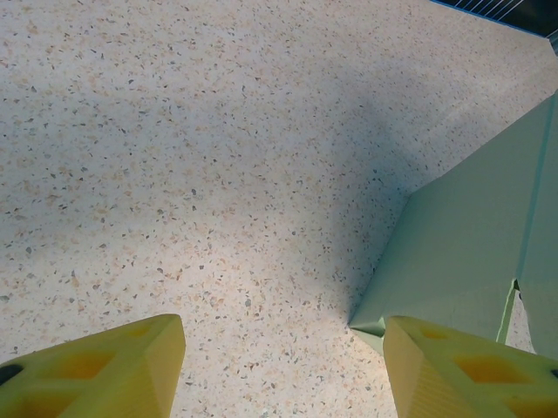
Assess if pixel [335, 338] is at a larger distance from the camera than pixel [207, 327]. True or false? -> True
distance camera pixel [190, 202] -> 23.1 cm
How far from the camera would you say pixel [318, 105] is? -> 31.1 cm
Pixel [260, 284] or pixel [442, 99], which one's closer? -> Pixel [260, 284]
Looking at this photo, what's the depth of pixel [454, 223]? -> 20.1 cm
